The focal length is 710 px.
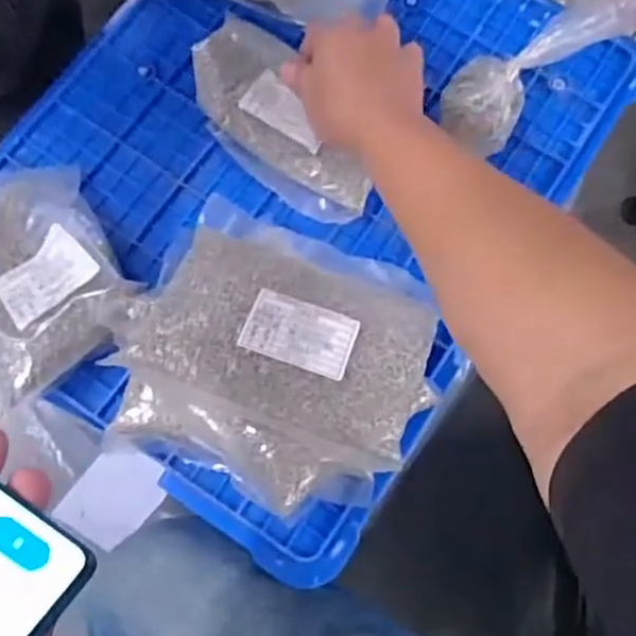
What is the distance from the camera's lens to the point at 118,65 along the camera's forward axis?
0.602 metres

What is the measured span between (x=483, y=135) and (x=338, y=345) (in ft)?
0.694

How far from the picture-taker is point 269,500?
17.49 inches

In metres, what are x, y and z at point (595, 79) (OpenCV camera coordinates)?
(0.233, -0.200, 0.598)

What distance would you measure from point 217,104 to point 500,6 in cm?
26.2

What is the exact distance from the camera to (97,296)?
49.8cm

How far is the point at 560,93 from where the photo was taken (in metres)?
0.598

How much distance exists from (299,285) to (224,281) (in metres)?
0.052

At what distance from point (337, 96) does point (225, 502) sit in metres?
0.296

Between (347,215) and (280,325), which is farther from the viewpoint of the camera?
(347,215)

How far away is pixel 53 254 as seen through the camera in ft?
1.709

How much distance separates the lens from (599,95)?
0.593m

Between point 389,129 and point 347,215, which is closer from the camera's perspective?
point 389,129

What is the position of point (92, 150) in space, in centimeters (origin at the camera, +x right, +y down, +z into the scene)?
(-17.9, -13.3, 57.9)

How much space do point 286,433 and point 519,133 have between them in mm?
326

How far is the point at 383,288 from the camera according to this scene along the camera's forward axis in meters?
0.516

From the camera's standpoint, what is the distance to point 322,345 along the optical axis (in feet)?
1.507

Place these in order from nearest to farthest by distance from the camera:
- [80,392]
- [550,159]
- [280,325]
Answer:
[280,325]
[80,392]
[550,159]

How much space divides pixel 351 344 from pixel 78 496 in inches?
13.87

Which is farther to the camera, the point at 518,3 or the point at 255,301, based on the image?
the point at 518,3

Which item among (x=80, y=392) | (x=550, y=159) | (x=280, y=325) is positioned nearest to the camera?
(x=280, y=325)

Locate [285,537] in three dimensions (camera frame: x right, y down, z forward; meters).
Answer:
(-0.023, 0.154, 0.491)

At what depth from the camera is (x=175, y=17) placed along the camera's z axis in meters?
0.611
